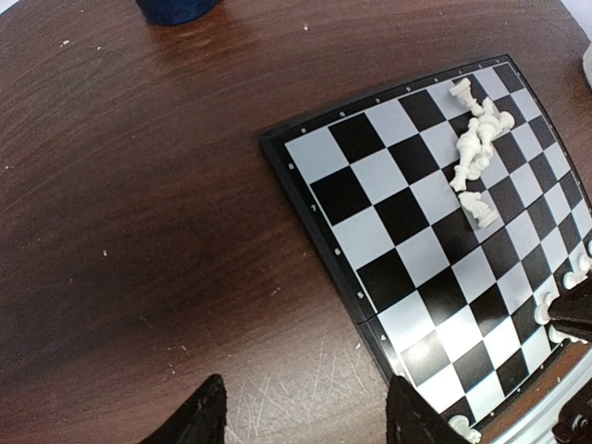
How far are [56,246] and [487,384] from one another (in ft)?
1.17

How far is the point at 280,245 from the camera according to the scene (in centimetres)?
21.1

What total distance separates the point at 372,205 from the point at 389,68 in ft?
0.44

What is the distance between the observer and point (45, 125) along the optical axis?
0.21 meters

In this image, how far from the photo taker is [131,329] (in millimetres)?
192

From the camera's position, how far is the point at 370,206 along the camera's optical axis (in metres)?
0.20

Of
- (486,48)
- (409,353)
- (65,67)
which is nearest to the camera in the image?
(409,353)

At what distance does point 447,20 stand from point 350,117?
7.77 inches

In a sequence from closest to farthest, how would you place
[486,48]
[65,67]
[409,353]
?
[409,353] < [65,67] < [486,48]

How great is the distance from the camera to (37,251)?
0.627ft

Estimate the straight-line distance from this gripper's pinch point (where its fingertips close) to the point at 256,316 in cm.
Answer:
11.5

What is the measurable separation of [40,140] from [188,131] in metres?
0.15

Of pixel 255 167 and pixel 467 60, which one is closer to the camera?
pixel 255 167

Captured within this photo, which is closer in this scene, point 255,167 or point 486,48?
point 255,167

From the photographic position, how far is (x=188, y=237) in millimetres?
206

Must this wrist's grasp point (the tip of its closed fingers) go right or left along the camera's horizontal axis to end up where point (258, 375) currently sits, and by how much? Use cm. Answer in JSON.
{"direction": "left", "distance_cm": 3.3}

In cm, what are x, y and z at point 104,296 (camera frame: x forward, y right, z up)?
(19.3, -14.7, -4.8)

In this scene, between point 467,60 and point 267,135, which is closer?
point 267,135

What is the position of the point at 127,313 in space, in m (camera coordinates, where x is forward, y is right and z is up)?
(0.194, -0.127, -0.059)

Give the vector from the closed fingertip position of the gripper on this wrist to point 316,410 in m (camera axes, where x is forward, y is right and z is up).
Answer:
(0.103, 0.008, -0.074)

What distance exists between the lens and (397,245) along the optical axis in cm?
20.2

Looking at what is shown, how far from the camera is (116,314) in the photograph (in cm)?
19.3

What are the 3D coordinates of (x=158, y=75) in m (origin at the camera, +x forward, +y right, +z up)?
(0.222, -0.123, 0.131)

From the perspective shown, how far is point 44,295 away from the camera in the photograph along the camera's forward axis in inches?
7.36

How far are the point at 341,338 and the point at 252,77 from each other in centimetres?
21.0

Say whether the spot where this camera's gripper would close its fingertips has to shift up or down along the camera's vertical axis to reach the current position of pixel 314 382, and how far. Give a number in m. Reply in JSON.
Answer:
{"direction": "down", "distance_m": 0.052}

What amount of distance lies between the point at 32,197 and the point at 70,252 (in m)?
0.07
